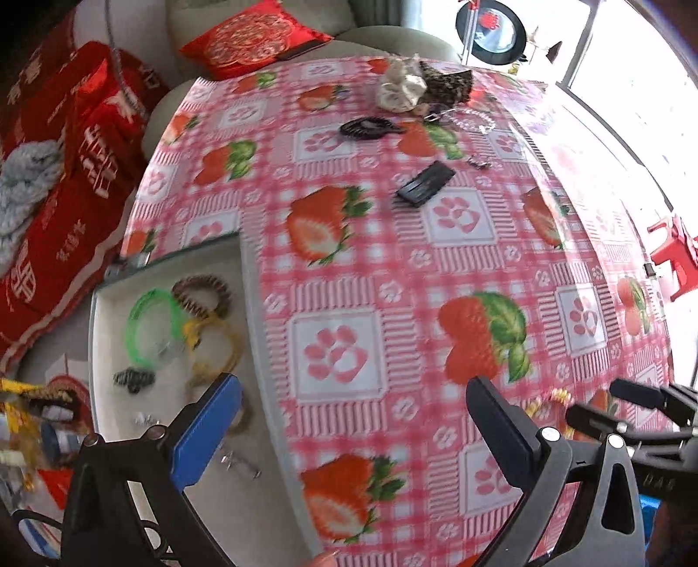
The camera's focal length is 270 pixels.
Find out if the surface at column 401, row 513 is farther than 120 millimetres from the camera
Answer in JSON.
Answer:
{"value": true}
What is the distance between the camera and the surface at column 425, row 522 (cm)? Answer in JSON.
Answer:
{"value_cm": 16}
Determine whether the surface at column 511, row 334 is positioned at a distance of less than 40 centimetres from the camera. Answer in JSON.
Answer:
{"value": true}
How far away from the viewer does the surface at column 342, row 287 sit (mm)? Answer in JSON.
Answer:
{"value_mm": 222}
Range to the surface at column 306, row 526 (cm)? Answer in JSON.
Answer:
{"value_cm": 14}
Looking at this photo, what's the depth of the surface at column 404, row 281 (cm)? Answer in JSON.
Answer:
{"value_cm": 22}
